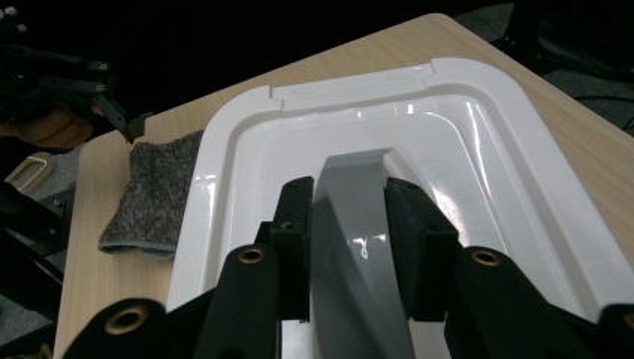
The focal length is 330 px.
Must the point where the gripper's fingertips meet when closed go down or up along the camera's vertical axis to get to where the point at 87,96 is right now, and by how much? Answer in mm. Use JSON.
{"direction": "up", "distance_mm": 75}

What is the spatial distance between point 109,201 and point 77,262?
0.261 ft

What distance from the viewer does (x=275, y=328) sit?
52 mm

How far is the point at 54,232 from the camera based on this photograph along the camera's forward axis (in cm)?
127.0

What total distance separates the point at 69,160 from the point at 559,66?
226.7 centimetres

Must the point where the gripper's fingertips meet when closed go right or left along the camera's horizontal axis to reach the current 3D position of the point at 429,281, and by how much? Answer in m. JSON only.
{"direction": "right", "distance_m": 0.017}

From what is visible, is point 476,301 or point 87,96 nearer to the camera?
point 476,301

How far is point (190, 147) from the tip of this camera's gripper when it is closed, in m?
0.321

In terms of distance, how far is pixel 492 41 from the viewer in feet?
4.841

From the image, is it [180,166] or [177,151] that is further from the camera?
[177,151]

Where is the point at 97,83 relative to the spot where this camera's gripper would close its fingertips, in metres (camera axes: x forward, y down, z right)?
(0.160, -0.088, -0.194)

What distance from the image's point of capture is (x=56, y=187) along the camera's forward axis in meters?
1.422

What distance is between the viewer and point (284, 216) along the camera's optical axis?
3.17 inches

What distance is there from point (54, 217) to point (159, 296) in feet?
4.333

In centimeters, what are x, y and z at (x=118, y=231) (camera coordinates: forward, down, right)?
(31.8, 5.1, -19.5)

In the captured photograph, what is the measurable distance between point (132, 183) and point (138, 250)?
0.239 ft

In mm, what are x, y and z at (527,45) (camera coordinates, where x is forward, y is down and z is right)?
(1391, -577, 906)

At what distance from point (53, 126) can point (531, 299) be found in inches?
14.65

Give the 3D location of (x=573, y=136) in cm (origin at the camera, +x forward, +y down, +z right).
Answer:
(34.6, -4.6, 27.5)

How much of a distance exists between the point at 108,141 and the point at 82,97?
0.761 feet

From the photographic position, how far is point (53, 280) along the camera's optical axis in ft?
1.638

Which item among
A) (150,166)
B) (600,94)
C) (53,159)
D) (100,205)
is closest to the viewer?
(150,166)

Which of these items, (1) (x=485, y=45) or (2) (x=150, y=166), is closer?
(2) (x=150, y=166)

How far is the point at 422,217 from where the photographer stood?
0.077 meters

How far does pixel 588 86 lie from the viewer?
1.340 metres

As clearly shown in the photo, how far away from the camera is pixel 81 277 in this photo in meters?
0.339

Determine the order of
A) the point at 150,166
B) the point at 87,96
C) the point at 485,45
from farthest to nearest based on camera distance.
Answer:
the point at 485,45 > the point at 150,166 > the point at 87,96
